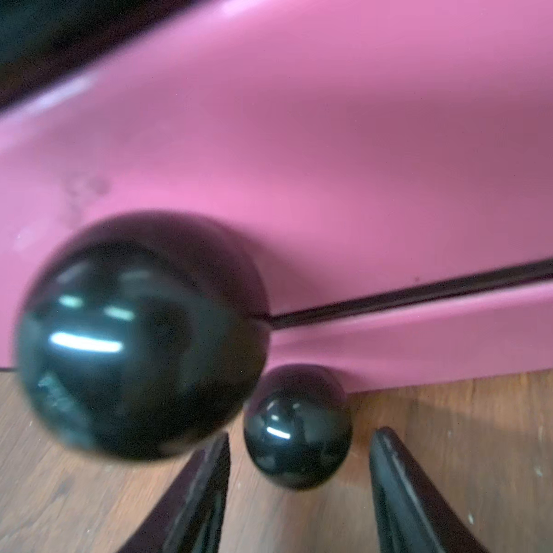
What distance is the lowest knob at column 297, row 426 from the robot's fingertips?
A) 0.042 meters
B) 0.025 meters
B
